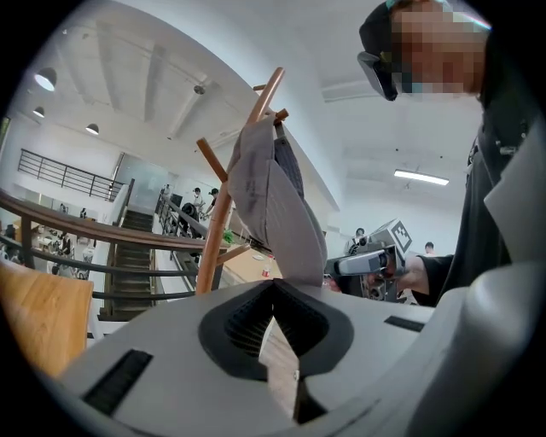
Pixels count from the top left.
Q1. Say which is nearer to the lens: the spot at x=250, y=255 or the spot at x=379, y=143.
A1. the spot at x=250, y=255

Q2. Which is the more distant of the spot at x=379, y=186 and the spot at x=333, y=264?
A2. the spot at x=379, y=186

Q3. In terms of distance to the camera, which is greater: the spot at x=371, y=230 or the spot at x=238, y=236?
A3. the spot at x=238, y=236

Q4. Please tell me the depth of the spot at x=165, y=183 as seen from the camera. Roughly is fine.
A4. 5.1 metres

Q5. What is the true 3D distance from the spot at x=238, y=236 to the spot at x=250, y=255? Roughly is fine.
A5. 4.6 metres

